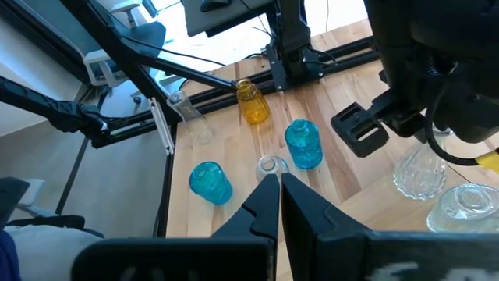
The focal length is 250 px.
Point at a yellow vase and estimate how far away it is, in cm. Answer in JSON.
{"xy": [253, 105], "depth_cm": 59.2}
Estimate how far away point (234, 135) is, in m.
0.63
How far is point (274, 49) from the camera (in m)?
0.62
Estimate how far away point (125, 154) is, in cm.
204.7
